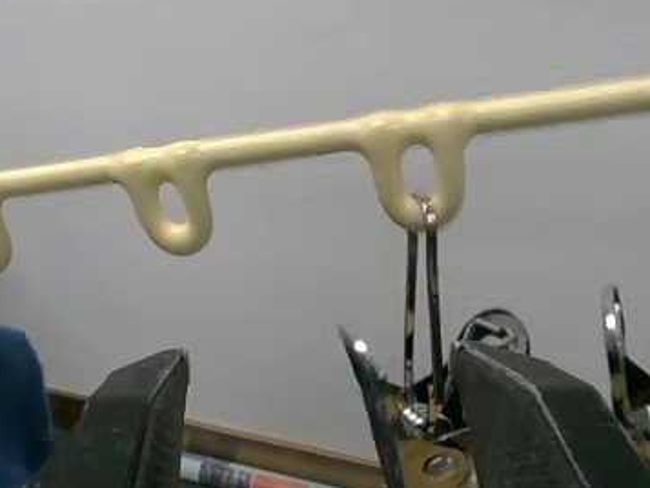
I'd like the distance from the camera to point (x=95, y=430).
7.4 centimeters.

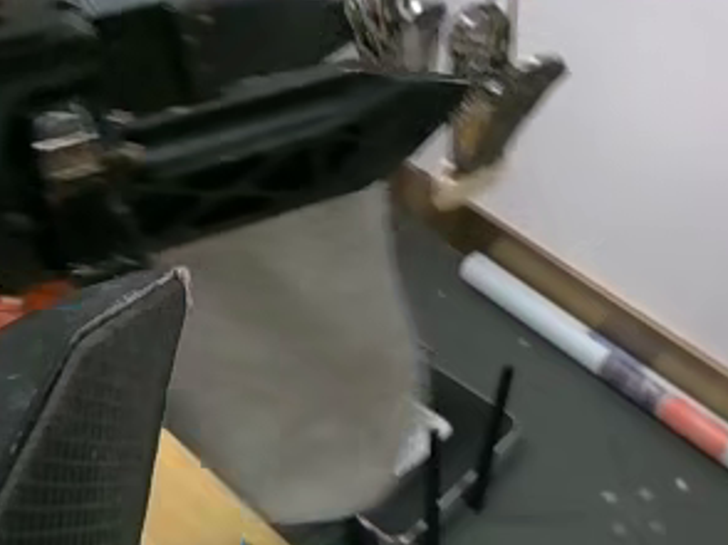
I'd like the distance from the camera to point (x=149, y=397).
9.7 centimeters.

